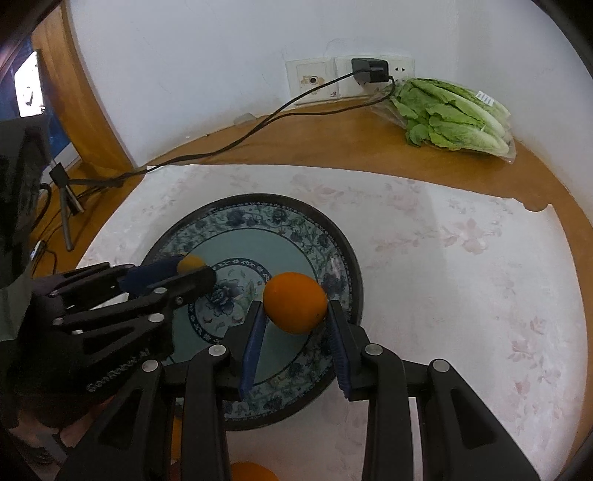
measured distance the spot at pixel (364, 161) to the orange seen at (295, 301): 196 millimetres
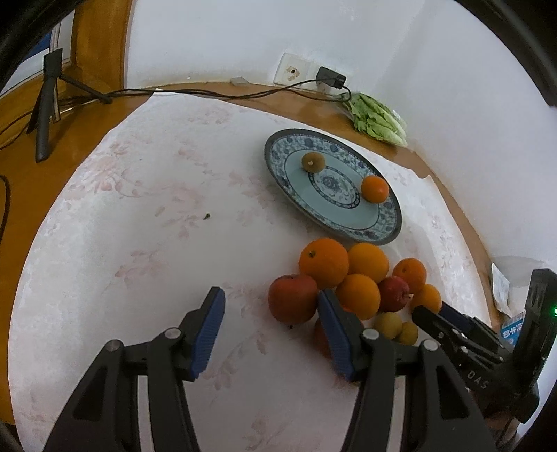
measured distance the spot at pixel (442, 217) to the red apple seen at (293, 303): 386 millimetres
